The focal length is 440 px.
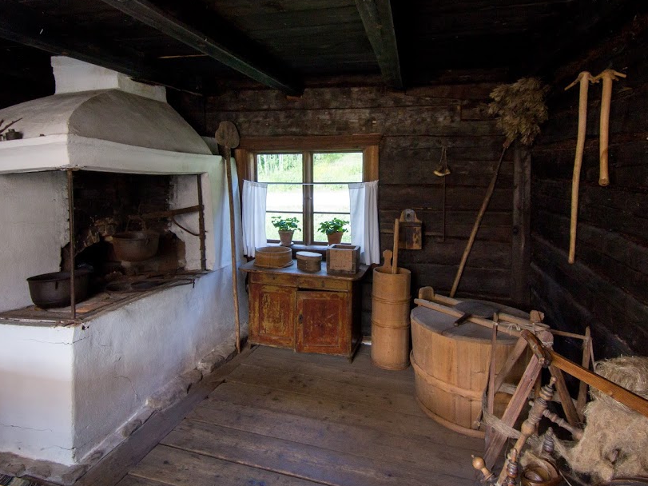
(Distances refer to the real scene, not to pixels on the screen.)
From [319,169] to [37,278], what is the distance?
114 inches

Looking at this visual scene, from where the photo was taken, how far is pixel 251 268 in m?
4.42

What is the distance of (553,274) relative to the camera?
11.5 ft

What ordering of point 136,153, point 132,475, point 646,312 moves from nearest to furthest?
point 646,312 < point 132,475 < point 136,153

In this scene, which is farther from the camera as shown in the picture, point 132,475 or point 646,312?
point 132,475

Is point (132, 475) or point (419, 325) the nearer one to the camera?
point (132, 475)

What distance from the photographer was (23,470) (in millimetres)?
2703

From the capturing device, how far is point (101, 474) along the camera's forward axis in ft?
8.78

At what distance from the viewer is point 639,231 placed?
86.6 inches

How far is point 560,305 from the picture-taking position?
3.33 m

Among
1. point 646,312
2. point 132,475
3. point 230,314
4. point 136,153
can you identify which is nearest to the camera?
point 646,312

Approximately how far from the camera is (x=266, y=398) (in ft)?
11.9

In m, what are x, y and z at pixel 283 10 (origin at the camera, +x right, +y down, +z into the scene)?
(-0.25, -1.43, 2.66)

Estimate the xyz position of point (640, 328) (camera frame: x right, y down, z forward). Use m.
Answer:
(1.51, 0.41, 2.17)

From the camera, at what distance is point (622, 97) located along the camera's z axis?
2.38 m

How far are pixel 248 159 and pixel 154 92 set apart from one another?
1212 mm

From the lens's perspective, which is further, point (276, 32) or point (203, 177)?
point (203, 177)

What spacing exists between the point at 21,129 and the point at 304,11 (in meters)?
2.03

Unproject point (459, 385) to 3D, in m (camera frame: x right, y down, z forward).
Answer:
(0.96, 1.02, 3.16)

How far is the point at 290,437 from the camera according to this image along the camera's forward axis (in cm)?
310

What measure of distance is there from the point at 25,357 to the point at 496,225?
4.10m

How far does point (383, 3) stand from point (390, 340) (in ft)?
9.59

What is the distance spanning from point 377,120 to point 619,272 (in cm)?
275
